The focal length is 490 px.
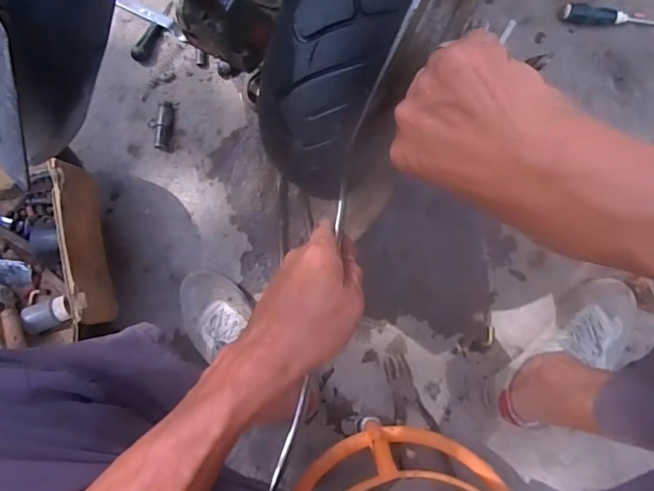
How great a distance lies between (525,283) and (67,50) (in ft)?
2.232

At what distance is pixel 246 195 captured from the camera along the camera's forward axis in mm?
775

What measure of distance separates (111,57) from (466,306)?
70.2cm

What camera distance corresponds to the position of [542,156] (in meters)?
0.225

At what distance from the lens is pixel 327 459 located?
0.650m

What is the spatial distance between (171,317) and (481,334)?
471 millimetres

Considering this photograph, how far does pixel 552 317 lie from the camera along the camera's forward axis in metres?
0.747

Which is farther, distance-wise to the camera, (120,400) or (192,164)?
(192,164)

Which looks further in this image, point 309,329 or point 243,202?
point 243,202

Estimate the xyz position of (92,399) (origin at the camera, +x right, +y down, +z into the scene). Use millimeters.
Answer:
(-187, 122, 393)

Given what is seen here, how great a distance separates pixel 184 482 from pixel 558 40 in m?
0.831

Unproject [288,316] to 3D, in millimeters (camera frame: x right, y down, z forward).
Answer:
(-28, 51, 361)

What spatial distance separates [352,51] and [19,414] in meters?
0.345

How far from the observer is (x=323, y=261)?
0.375m

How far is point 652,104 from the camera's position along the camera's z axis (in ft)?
2.570

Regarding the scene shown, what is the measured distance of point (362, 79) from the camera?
0.320 m

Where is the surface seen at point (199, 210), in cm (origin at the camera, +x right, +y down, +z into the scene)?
(-20.5, -5.7, 77.7)

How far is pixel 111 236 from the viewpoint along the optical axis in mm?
767

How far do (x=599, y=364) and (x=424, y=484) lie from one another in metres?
0.325

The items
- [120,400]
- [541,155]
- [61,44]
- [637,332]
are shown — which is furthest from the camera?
[637,332]

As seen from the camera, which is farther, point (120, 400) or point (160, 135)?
point (160, 135)

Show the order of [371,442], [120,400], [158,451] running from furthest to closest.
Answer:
[371,442]
[120,400]
[158,451]

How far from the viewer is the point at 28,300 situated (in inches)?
29.19
